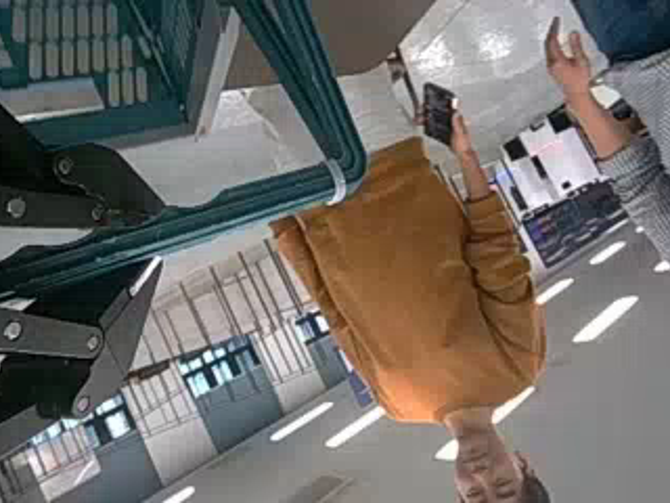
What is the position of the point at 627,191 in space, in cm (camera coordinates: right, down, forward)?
(63.2, -13.0, 94.9)

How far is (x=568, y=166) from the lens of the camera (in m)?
5.93

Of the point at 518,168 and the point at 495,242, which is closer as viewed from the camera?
the point at 495,242

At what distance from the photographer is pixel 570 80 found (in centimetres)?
90.3

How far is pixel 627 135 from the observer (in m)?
0.93

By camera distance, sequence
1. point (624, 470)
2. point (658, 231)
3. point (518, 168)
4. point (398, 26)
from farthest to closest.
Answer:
point (518, 168)
point (624, 470)
point (658, 231)
point (398, 26)

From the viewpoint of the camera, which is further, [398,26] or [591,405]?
[591,405]

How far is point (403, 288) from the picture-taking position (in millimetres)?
981

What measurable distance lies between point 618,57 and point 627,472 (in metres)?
2.58

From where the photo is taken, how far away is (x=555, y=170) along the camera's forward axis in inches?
237.49

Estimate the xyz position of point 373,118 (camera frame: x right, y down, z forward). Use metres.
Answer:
(0.091, -0.307, 1.046)

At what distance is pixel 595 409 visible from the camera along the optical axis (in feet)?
10.53

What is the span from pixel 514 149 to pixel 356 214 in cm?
598.4

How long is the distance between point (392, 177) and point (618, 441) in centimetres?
280.9

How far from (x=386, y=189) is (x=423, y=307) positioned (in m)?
0.27

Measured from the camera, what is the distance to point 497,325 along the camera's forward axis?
3.165 ft

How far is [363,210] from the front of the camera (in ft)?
3.30
